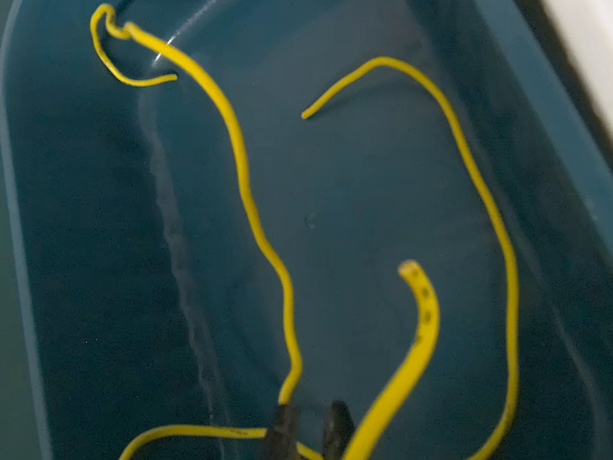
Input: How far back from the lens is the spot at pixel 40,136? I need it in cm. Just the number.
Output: 16.7
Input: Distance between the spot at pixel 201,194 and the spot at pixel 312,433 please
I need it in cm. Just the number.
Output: 10.2
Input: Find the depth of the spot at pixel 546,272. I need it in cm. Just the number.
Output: 12.4
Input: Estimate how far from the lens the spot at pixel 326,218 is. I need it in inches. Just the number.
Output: 6.4
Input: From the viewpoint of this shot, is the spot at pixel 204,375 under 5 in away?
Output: no
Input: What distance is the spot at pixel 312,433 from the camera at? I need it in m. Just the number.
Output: 0.163
